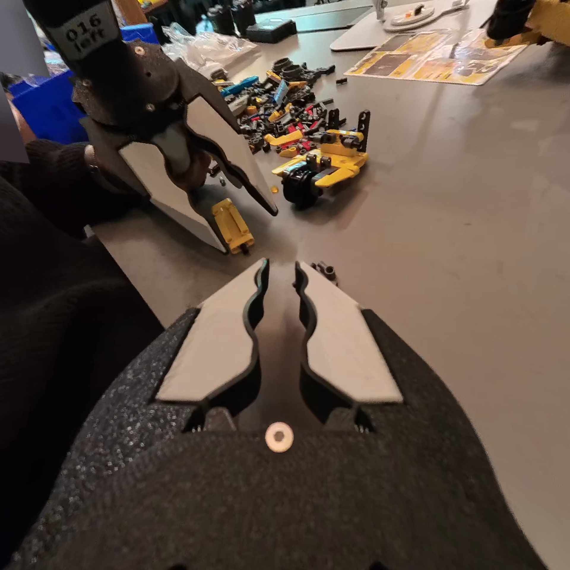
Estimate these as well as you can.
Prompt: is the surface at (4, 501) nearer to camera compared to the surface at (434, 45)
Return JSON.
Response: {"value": true}

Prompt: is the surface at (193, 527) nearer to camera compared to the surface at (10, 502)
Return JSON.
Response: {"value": true}

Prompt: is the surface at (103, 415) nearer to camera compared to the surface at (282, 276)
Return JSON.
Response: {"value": true}

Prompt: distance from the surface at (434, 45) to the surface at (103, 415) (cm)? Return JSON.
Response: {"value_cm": 51.0}

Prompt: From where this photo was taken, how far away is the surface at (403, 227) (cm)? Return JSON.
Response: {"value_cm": 18.4}

